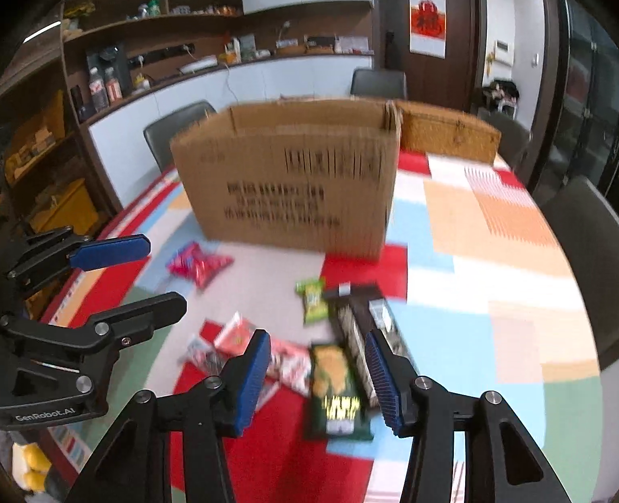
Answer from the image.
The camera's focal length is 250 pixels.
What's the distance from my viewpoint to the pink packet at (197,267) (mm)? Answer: 258
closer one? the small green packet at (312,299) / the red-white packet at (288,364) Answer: red-white packet
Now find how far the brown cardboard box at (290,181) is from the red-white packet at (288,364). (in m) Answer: 0.162
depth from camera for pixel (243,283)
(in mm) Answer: 270
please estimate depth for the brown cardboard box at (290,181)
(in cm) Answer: 22.2
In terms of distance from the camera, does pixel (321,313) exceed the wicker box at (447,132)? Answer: no
